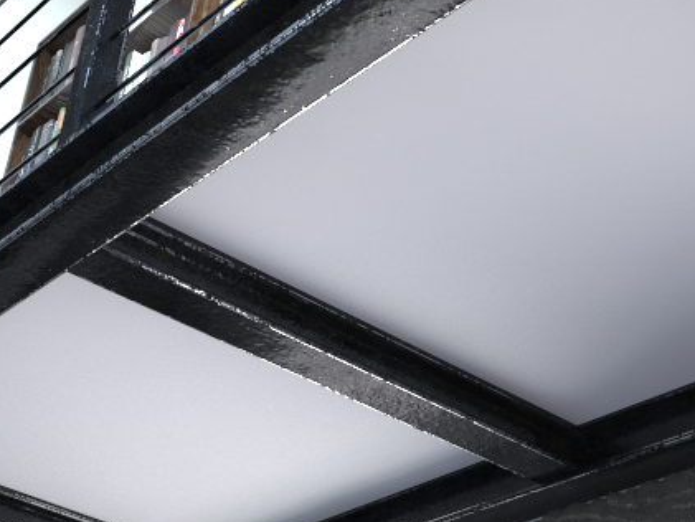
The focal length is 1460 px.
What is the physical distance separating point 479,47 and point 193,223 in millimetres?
470

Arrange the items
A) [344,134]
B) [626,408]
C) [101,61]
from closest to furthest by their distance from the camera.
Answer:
[344,134], [101,61], [626,408]

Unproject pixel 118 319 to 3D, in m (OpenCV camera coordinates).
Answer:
(-0.30, 0.08, 1.93)

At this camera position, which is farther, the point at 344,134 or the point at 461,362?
the point at 461,362

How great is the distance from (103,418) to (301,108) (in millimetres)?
965

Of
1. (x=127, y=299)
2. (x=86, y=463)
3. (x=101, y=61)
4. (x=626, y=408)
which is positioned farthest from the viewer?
(x=86, y=463)

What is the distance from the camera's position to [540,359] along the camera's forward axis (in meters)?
1.93

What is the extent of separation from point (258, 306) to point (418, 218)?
10.3 inches

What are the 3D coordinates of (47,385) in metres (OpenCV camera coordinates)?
(-0.43, 0.18, 2.12)

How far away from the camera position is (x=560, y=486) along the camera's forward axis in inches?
82.1

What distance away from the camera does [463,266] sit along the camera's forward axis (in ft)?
5.73

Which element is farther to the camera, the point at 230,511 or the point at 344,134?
the point at 230,511

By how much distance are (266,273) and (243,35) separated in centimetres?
45

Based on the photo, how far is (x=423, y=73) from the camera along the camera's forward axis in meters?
1.44

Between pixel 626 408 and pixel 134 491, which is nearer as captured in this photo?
pixel 626 408

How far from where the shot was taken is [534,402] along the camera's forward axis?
204 centimetres

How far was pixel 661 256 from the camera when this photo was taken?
1.69 metres

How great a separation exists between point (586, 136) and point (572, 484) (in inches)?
28.6

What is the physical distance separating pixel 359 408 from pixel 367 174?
0.59 meters

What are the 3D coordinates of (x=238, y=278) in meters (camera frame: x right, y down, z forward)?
(-0.13, 0.02, 1.79)

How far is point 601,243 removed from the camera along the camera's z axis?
66.0 inches

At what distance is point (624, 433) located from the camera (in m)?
2.05

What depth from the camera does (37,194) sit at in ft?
5.55
